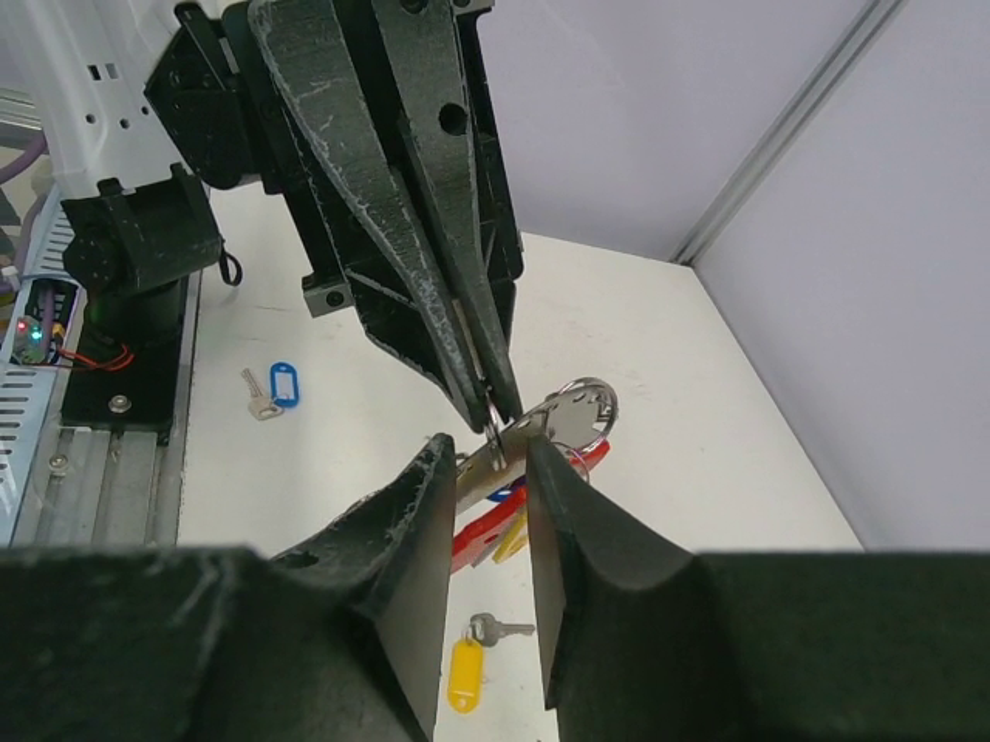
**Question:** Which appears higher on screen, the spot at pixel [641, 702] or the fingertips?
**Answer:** the fingertips

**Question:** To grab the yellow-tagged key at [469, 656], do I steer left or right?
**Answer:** left

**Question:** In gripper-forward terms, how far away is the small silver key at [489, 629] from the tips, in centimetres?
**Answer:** 5.6

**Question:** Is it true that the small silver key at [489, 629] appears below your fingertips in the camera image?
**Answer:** yes

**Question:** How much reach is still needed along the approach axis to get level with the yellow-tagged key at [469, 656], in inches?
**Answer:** 1.4

